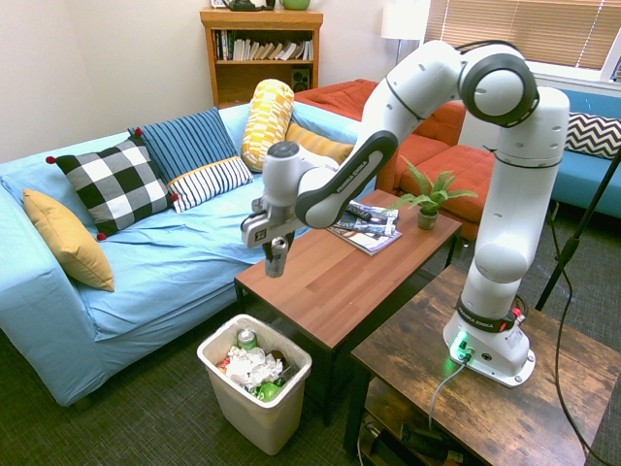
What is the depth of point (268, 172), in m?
0.855
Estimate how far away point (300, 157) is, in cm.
83.0
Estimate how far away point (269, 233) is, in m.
0.969
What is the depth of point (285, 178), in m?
0.845
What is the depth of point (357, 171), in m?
0.742
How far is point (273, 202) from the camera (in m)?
0.900
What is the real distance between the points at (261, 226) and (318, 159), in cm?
21.5
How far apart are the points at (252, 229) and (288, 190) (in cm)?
13.5
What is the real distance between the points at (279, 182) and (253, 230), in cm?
14.7
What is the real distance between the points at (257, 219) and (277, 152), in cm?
17.9
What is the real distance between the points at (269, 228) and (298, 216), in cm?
15.9
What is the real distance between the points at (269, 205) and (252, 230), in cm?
7.3
